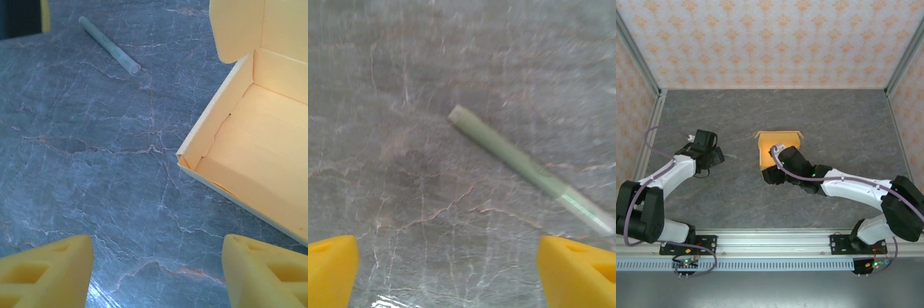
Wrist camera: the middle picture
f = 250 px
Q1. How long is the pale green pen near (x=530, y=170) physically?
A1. 0.130 metres.

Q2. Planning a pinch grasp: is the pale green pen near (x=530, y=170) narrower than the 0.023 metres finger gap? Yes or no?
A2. Yes.

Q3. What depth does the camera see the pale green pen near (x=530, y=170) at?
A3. 0.156 metres.

